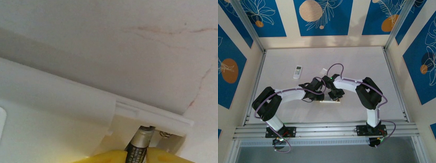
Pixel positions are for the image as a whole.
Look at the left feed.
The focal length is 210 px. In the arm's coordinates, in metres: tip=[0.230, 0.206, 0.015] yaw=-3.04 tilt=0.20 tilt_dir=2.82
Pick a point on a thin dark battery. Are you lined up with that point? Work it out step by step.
Thin dark battery: pixel (138, 147)
Where the gripper would land: (133, 157)
Gap right in the image ≈ 0.001 m
Gap up in the image ≈ 0.010 m
Image right, in the arm's axes = (cos(yaw), sin(yaw)) = (cos(-3.04), sin(-3.04)) = (-0.995, -0.101)
Image up, in the arm's axes = (-sin(yaw), cos(yaw)) = (0.101, -0.995)
Move = gap right × image right + gap up × image up = 0.001 × (-0.995, -0.101) + 0.010 × (0.101, -0.995) = (0.000, -0.010) m
Target = tip + move = (0.230, 0.206) + (0.000, -0.010) = (0.230, 0.196) m
Length of the move = √(0.000² + (-0.010)²) = 0.010 m
Lined up (within 0.02 m)? 0.010 < 0.02, so yes
